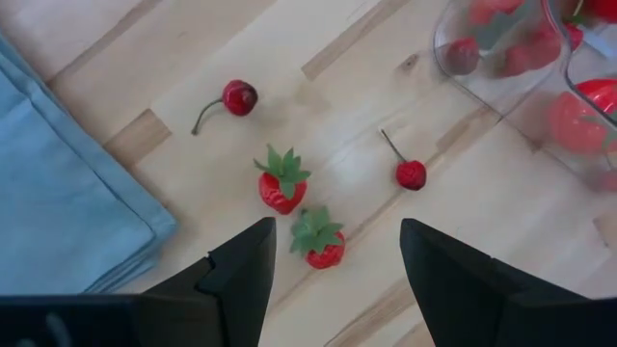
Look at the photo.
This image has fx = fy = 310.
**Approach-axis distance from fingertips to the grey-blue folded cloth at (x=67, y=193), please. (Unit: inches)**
3.2 in

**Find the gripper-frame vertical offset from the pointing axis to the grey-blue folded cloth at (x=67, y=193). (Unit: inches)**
0.8 in down

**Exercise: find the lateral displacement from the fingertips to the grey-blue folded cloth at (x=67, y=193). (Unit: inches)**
6.4 in to the left

